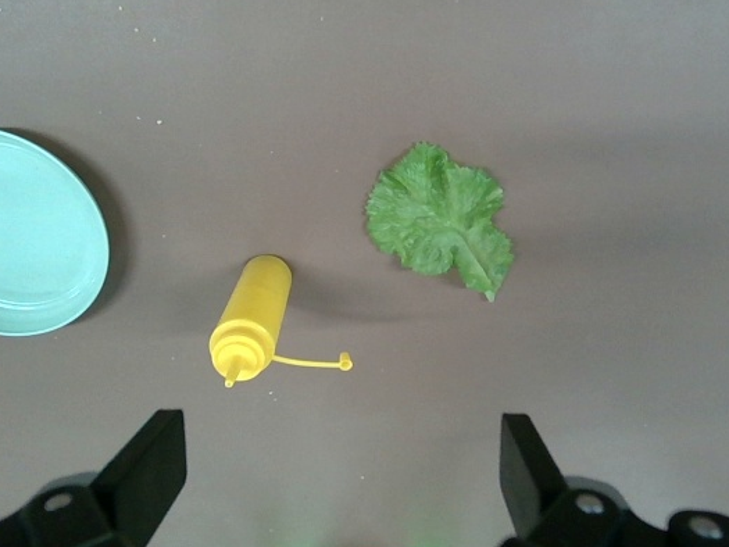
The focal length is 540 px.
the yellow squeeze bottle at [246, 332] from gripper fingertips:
236 millimetres
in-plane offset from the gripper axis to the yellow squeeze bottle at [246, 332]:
85 millimetres left and 38 millimetres down
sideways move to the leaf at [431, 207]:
57 millimetres right
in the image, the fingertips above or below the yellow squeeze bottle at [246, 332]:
below
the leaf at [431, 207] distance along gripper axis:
337 millimetres
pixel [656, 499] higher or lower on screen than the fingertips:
lower
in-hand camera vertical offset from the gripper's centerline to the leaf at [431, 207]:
42 millimetres up
